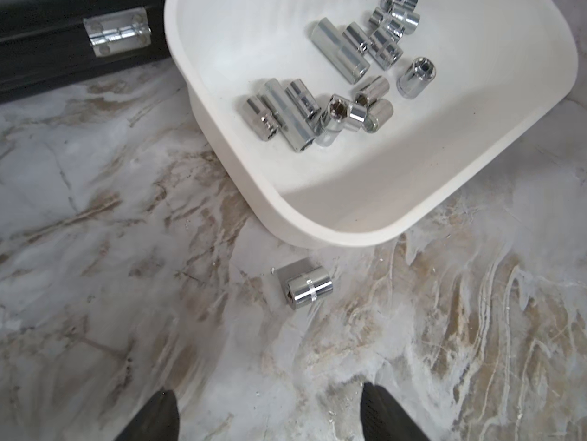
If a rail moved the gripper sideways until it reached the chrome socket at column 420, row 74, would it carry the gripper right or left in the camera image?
Right.

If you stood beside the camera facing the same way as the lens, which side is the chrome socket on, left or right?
Right.

